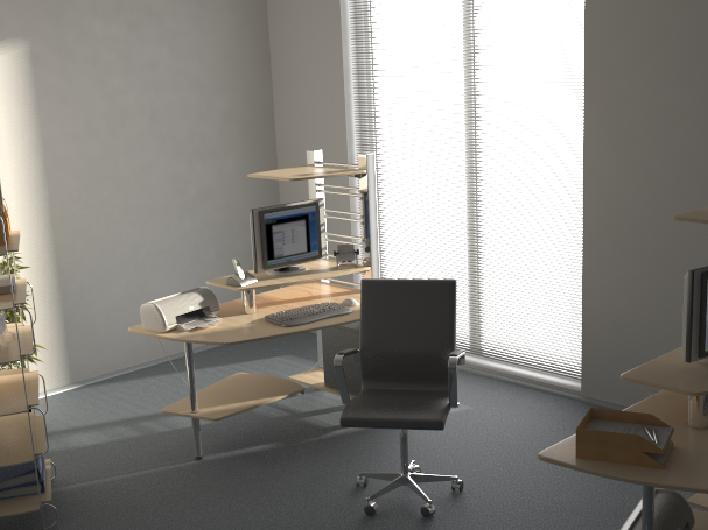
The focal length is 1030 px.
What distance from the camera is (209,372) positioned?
23.8 feet

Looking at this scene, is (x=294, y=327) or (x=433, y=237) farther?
(x=433, y=237)

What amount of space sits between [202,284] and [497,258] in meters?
2.30

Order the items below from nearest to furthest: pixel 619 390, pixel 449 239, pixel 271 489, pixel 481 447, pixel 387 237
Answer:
pixel 271 489, pixel 481 447, pixel 619 390, pixel 449 239, pixel 387 237

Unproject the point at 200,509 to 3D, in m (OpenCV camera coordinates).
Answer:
(-0.77, 1.22, 5.11)

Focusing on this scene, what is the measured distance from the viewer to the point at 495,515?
4.89 meters

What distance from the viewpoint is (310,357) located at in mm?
7495

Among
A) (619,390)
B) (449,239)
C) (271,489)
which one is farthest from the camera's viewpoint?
(449,239)

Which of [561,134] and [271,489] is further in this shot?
[561,134]

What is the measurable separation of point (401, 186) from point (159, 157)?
5.66 ft

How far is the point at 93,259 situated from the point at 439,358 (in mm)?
2970

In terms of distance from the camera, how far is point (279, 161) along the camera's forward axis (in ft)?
26.5

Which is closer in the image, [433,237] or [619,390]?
[619,390]

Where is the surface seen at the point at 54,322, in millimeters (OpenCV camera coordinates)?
(-2008, 384, 6915)

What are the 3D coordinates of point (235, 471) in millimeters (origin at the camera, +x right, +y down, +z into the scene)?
(-643, 1116, 5551)

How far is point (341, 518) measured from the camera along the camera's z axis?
4936mm

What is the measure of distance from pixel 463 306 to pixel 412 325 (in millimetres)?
1917

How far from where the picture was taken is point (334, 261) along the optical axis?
21.2ft

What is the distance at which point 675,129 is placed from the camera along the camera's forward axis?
5596 mm

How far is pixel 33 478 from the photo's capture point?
5.05 metres

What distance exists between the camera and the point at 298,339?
7947 mm

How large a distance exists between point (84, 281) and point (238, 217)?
1362mm

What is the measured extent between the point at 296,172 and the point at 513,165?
139 cm
